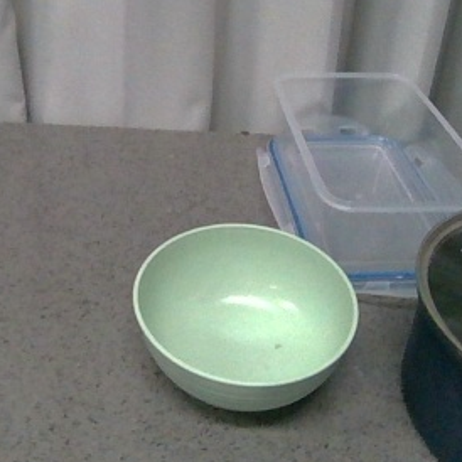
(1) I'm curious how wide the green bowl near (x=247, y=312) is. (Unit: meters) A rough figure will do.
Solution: ~0.13 m.
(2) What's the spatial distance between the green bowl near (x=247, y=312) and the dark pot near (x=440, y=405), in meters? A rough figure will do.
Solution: ~0.13 m.
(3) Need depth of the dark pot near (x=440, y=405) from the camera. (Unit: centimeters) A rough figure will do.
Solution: ~35 cm.
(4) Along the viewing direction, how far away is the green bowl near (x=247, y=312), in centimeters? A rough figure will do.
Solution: ~45 cm.
